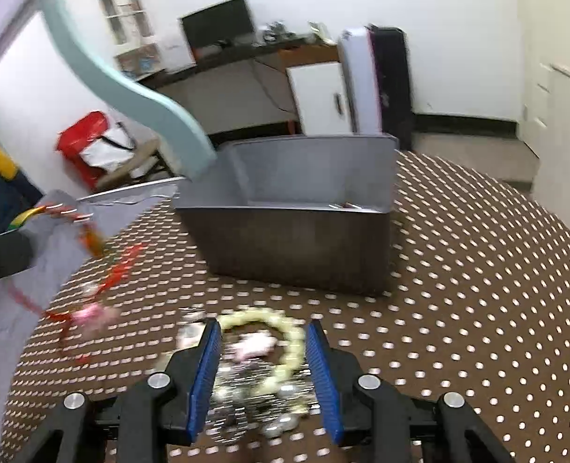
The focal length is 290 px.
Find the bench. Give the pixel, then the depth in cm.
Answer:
[473, 307], 14.9 cm

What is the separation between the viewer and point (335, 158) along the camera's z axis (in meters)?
0.22

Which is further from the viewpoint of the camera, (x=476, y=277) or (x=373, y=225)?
(x=476, y=277)

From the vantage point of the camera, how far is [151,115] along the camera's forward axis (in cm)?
66.8

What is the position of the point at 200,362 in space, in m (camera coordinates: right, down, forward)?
(-0.027, 0.042, 0.083)

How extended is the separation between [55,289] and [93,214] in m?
0.30

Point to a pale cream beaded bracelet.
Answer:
(291, 349)

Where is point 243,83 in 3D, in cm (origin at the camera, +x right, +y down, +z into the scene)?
(-29.2, -112.7, 198.7)

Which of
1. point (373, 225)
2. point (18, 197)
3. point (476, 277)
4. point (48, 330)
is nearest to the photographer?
point (373, 225)

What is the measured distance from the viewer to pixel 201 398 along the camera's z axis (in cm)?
7.0

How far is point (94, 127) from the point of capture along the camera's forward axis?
4.635ft

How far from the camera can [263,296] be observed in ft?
0.64

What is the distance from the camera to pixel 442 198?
22.9 cm

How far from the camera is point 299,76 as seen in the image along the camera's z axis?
131.6cm

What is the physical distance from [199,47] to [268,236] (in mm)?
2123

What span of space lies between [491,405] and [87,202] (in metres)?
1.20

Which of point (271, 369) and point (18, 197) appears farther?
point (18, 197)

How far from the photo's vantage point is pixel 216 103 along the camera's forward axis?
213.6cm

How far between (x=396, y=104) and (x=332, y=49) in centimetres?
45.2
